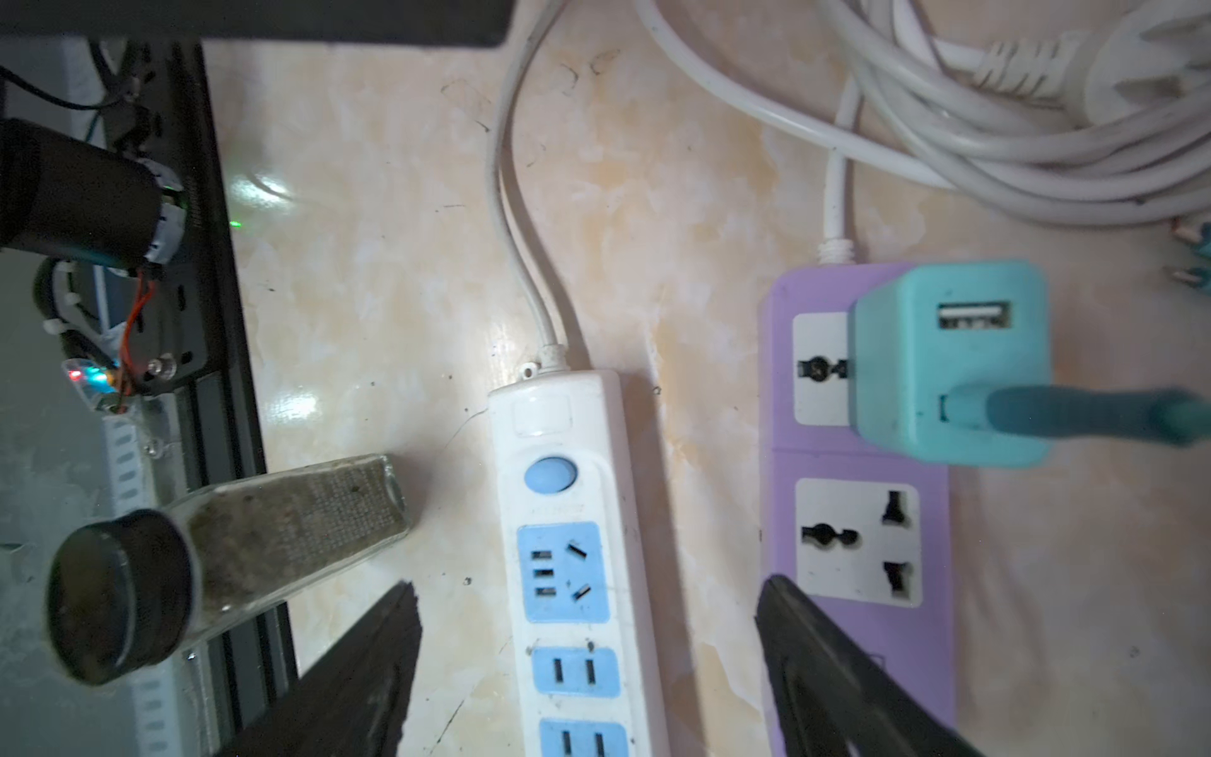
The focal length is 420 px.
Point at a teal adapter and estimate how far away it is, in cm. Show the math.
Position in the image: (948, 329)
Endpoints: (949, 264), (949, 463)
Apparent size = 463 − 264 = 199 px
Actual size ≈ 3.9 cm
Distance = focal length × actual size / apparent size = 420 × 3.9 / 199 = 8.2 cm
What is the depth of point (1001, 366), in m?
0.085
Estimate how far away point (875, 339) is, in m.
0.106
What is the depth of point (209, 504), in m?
0.141
